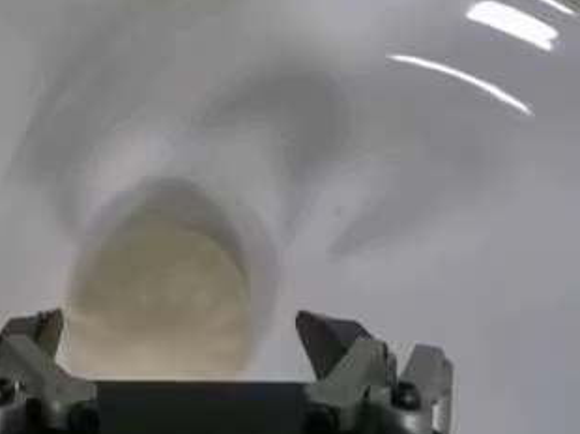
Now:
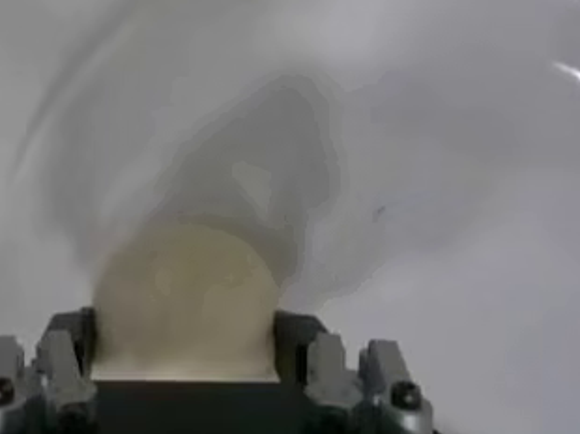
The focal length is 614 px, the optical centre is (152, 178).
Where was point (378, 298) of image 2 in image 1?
[340, 288]
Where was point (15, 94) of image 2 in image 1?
[12, 101]
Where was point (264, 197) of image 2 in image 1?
[238, 197]
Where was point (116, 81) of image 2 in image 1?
[105, 91]
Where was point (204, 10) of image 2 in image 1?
[185, 28]
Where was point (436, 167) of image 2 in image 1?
[393, 170]
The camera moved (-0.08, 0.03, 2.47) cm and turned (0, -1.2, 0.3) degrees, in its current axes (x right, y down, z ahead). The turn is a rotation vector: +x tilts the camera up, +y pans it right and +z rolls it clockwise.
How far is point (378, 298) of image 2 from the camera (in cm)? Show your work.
In image 1: (340, 288)
Lens distortion: small
Without the rotation = (340, 288) rotated by (0, 1.2, -0.3) degrees = (355, 288)
Disparity in x = 355 − 378 = -23 px
Pixels from centre = 355 − 152 = 203 px
Depth = (focal length × move right − pixels from centre × move ahead) ÷ disparity = (614 × (-0.08) − 203 × 2.47) ÷ (-23) = (-49.12 − 501.41) ÷ (-23) = -550.53 ÷ (-23) = 23.9 cm
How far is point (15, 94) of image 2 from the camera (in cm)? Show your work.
In image 1: (12, 101)
Lens distortion: small
Without the rotation = (12, 101) rotated by (0, 1.2, -0.3) degrees = (25, 102)
Disparity in x = 25 − 15 = 10 px
Pixels from centre = 25 − 152 = -127 px
Depth = (focal length × move right − pixels from centre × move ahead) ÷ disparity = (614 × (-0.08) − (-127) × 2.47) ÷ 10 = (-49.12 − (-313.69)) ÷ 10 = 264.57 ÷ 10 = 26.5 cm
